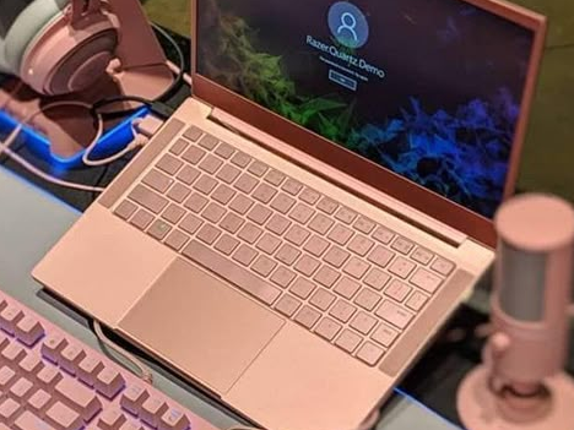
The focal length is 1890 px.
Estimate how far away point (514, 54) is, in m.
1.334
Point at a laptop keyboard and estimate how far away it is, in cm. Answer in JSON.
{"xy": [286, 244], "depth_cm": 149.0}
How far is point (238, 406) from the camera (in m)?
1.448
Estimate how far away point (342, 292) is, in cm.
145.5
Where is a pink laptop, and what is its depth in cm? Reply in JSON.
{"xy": [308, 173], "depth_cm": 151.7}
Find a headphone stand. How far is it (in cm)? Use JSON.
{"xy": [122, 72], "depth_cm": 170.5}
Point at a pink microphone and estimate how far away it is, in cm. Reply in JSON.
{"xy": [529, 336], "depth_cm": 109.1}
